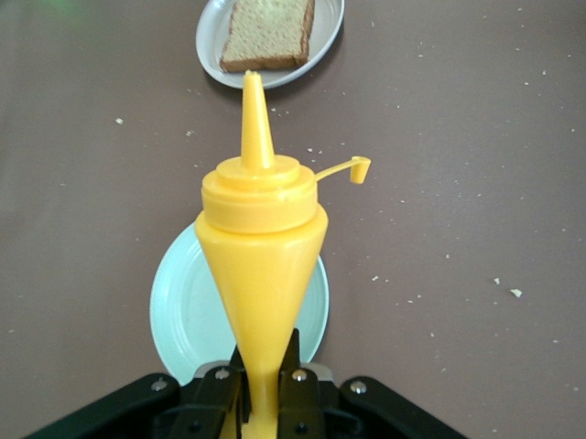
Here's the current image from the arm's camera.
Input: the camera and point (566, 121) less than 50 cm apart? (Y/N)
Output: Y
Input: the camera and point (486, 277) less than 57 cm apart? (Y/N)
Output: Y
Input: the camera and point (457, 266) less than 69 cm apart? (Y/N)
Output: Y
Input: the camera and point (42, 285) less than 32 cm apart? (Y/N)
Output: N
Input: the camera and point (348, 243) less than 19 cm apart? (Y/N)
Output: N
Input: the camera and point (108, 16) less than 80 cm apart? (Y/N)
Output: Y
